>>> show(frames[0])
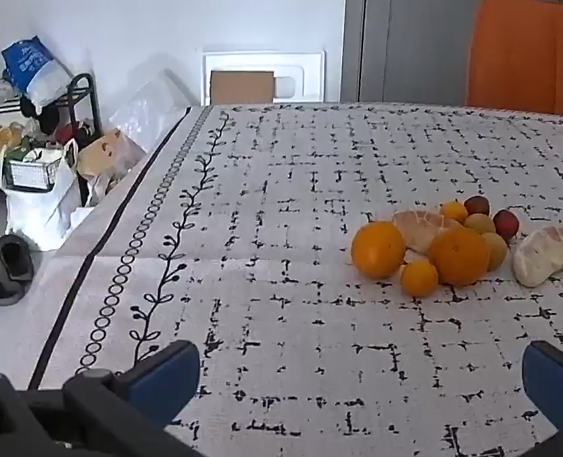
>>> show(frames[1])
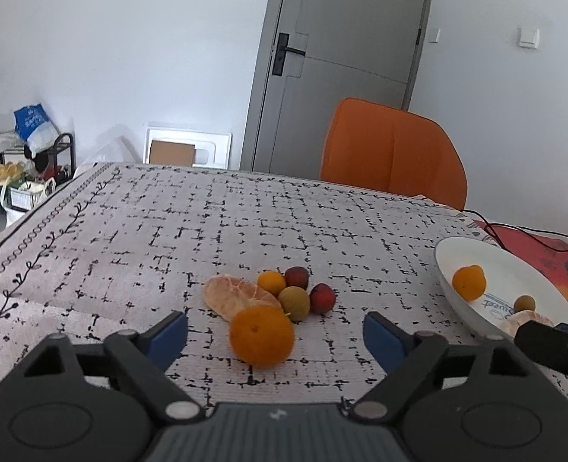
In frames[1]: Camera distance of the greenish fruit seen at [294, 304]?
0.239 metres
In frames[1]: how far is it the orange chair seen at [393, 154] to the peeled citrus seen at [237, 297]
0.731 metres
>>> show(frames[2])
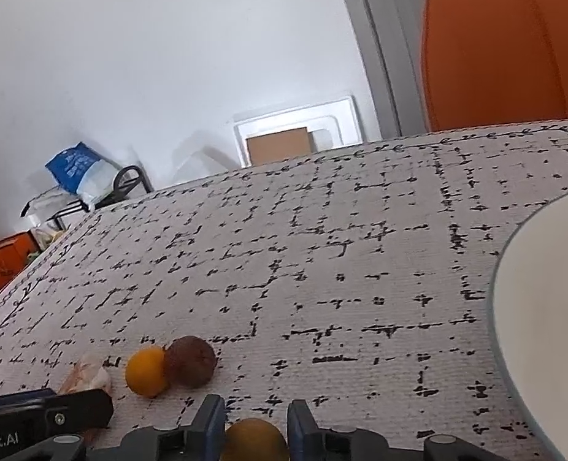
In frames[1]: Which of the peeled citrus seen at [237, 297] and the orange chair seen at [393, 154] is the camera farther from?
The orange chair
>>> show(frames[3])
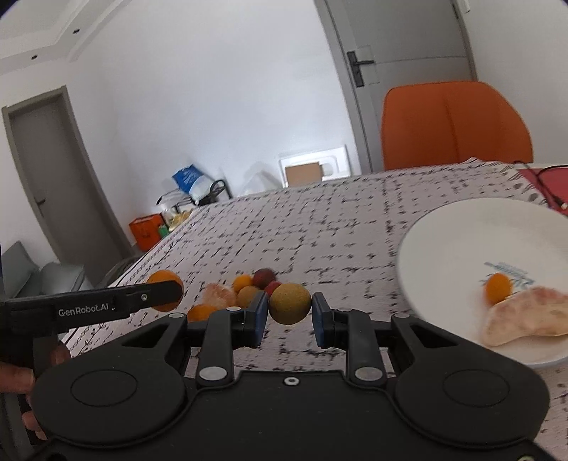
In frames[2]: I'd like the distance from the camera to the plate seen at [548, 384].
0.122 metres
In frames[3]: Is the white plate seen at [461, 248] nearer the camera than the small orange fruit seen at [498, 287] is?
No
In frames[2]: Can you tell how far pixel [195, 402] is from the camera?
0.199 metres
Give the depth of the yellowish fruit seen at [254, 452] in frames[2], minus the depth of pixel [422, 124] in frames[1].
-0.714 metres
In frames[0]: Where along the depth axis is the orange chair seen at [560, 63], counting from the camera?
0.836 metres
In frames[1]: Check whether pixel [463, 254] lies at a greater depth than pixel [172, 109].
No
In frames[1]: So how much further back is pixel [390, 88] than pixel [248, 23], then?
0.240 metres
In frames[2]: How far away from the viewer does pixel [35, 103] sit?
1.824 metres
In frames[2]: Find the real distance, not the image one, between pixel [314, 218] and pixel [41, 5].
1.889 metres
